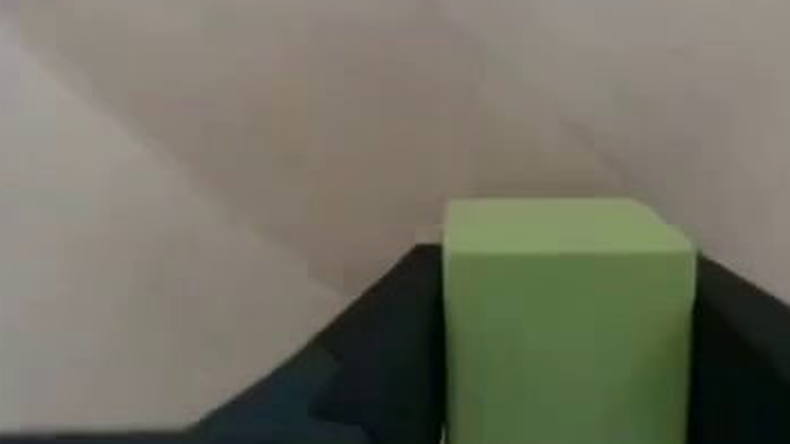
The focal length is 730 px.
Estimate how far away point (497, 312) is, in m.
0.085
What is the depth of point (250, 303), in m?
0.118
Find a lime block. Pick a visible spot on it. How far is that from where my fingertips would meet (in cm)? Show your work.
Where the fingertips would meet: pixel (554, 279), depth ≈ 10.9 cm
Lime block: pixel (568, 328), depth ≈ 8.5 cm
Ahead = object depth - fingertip depth = 8.5 - 10.9 = -2.4 cm
Right of the fingertips ≈ -0.1 cm
Down from the fingertips ≈ 0.2 cm
Distance = √(ahead² + right² + down²) = √((-2.4)² + (-0.1)² + 0.2²) = 2.4 cm
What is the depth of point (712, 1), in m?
0.121
